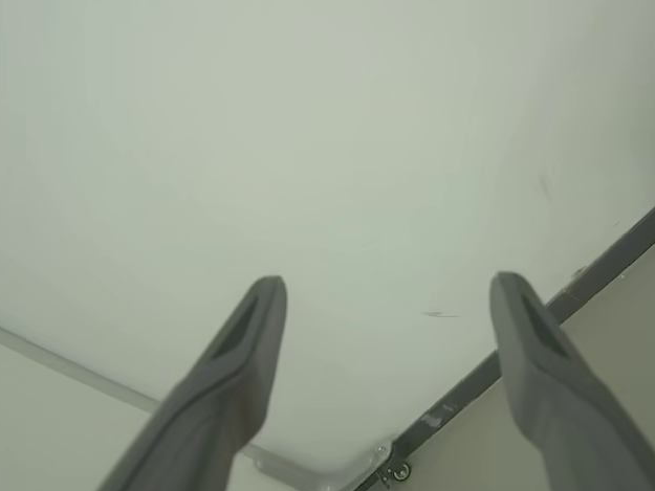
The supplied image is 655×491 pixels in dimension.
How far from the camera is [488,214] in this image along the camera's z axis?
2.511ft

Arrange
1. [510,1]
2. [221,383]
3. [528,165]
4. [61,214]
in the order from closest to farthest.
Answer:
[221,383] < [510,1] < [528,165] < [61,214]

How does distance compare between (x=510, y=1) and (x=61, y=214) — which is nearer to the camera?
(x=510, y=1)

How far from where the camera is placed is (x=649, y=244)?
75.2 centimetres

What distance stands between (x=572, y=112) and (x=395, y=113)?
0.763 feet

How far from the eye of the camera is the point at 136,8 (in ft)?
2.252

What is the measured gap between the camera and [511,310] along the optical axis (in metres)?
0.093

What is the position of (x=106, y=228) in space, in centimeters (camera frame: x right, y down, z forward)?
(-34.8, -2.6, 85.6)

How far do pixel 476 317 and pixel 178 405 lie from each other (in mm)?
827

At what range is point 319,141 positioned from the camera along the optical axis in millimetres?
746

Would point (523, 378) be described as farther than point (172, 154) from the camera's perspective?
No

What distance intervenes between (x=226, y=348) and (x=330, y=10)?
647 mm

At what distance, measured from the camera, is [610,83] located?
0.662 metres

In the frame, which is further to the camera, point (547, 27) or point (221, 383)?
point (547, 27)

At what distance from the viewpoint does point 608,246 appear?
0.767 metres

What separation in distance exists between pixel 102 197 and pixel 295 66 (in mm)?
363

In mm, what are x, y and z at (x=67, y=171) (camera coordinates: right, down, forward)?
(-382, -109, 813)

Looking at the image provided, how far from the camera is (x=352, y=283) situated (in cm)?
85.0

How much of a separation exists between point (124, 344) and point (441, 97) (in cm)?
70.4

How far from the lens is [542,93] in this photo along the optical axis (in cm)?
67.8

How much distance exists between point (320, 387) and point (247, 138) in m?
0.480

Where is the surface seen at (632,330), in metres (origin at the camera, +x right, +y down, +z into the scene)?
(0.434, 0.117, 0.695)

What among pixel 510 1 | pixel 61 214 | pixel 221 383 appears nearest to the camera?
pixel 221 383
